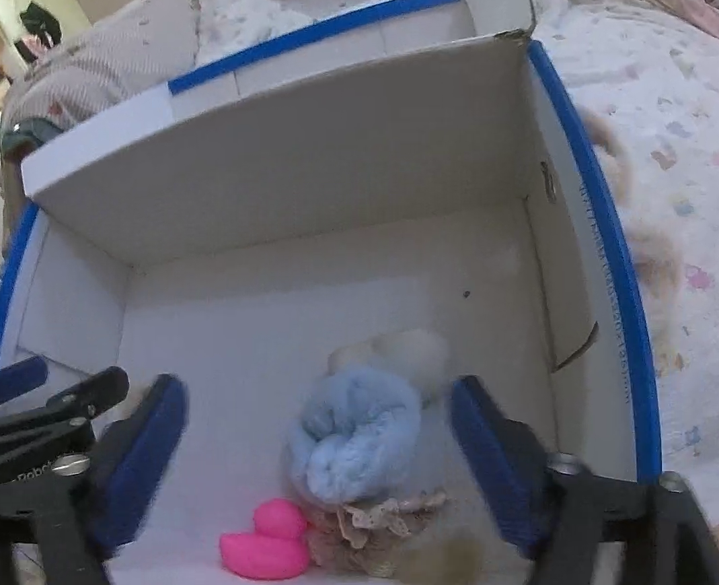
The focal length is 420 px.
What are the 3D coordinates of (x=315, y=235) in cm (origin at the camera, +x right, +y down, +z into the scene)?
(-3.0, -4.0, 28.5)

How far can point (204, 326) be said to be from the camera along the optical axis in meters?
0.285

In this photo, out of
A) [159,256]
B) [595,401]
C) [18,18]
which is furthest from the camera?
[18,18]

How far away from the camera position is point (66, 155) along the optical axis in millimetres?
266

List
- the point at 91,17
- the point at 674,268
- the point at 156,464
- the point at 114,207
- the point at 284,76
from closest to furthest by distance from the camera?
the point at 156,464 → the point at 674,268 → the point at 114,207 → the point at 284,76 → the point at 91,17

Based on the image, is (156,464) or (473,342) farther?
(473,342)

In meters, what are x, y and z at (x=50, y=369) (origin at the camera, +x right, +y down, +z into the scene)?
(-0.222, 0.060, 0.235)

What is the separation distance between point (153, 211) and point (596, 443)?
0.285m

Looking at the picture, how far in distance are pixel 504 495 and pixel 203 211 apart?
0.809 feet

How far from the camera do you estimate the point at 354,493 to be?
168mm

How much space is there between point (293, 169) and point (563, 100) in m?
0.149

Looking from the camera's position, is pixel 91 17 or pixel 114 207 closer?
pixel 114 207

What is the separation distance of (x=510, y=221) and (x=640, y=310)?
0.514 ft

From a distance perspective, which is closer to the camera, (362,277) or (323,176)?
(323,176)

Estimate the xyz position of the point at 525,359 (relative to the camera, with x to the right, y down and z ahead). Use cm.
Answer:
(9.0, 3.6, 21.0)

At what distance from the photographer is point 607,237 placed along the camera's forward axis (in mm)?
106

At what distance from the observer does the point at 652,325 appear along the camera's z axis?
18.9 cm

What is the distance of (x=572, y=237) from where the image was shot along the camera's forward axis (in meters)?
0.159

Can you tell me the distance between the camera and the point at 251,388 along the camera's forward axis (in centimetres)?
25.4

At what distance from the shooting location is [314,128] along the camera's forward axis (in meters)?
0.195

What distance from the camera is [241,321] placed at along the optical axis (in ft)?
0.907

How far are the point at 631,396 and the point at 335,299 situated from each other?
0.192 m

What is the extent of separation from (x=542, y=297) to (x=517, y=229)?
0.151 feet
